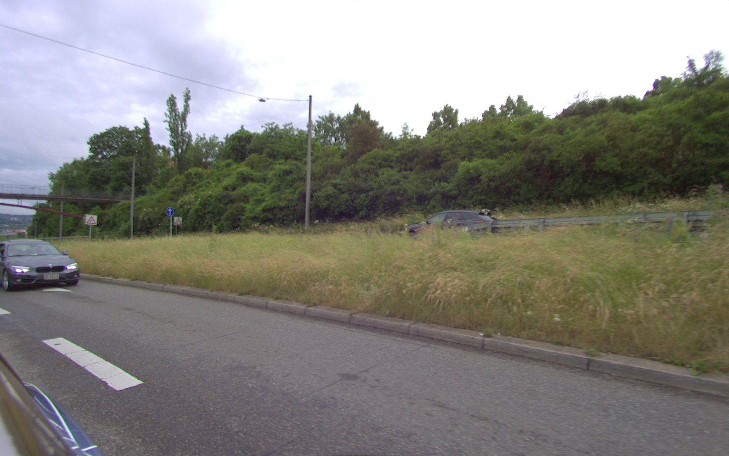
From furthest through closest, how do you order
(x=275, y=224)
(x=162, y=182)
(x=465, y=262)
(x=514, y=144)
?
(x=162, y=182)
(x=275, y=224)
(x=514, y=144)
(x=465, y=262)

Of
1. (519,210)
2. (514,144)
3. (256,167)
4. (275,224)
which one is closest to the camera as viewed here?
(519,210)

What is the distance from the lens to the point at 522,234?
8.19m

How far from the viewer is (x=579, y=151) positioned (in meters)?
19.8

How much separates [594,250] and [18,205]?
2771 inches

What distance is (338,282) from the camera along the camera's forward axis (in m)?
7.47

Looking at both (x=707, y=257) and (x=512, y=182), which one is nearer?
(x=707, y=257)

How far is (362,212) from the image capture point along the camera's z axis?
92.6 feet

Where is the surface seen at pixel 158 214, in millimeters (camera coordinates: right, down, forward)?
(-26225, -1617, 49539)

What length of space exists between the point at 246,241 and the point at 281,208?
64.6 feet

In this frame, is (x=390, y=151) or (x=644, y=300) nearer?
(x=644, y=300)

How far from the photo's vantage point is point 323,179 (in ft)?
113

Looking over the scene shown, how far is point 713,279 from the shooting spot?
4.83 meters

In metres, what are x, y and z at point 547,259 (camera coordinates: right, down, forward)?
(2.98, 0.50, 5.98)

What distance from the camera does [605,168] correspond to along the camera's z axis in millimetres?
18897

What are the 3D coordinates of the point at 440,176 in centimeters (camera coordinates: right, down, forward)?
(577, -346, 2677)

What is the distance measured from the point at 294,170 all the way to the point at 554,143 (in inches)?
950

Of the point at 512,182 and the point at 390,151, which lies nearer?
the point at 512,182

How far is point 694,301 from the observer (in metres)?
4.39

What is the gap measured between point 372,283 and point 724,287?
201 inches

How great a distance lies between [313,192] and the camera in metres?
33.3

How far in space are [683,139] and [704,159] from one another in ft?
4.01

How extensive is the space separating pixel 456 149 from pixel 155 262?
22438mm
